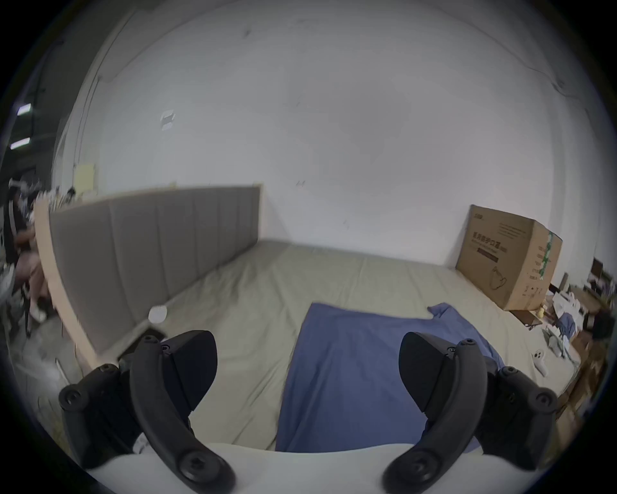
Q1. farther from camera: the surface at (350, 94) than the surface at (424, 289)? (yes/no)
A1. Yes

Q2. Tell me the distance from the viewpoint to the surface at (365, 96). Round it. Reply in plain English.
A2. The depth is 35 inches.

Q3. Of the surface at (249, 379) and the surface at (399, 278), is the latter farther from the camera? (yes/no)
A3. Yes

